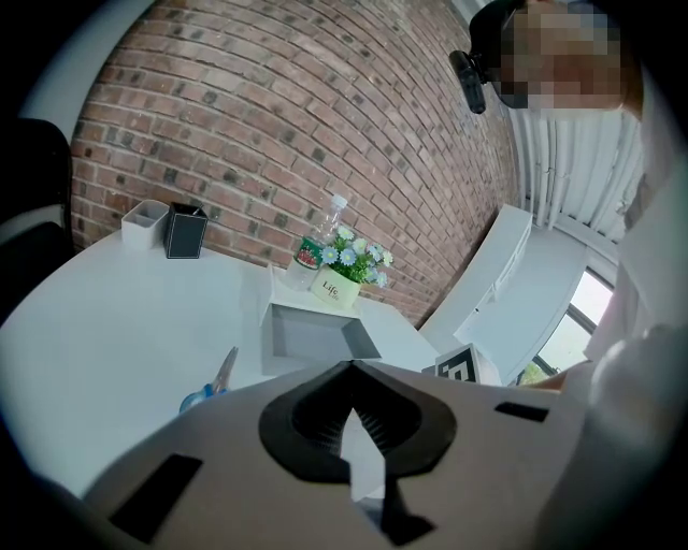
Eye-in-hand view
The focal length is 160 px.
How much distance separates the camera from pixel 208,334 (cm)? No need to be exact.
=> 21 cm.
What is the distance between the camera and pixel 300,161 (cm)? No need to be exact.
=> 41 cm.
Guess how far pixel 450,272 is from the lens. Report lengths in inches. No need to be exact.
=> 46 in.
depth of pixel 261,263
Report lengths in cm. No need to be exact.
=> 52 cm.
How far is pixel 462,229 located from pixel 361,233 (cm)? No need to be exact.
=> 82 cm.
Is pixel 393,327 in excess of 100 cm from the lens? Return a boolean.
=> False
